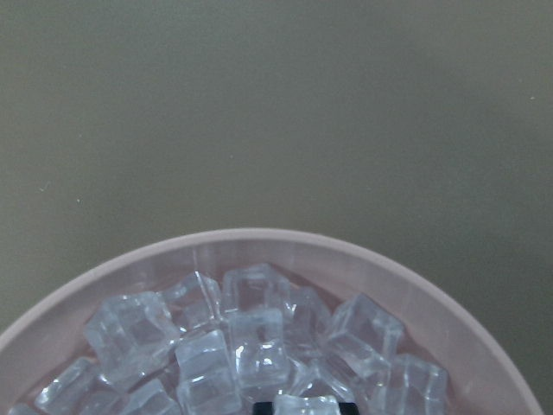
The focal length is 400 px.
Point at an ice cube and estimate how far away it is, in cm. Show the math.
Location: (365, 333)
Edge pixels: (333, 314), (390, 356)
Size in pixels = sqrt((390 - 333)^2 + (356 - 314)^2) = 71 px
Actual size ≈ 2.8 cm
Depth = focal length * actual size / size in pixels = 400 * 2.8 / 71 = 15.8 cm
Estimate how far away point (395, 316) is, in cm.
16.8
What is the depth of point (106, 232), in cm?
22.0
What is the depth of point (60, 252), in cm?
21.6
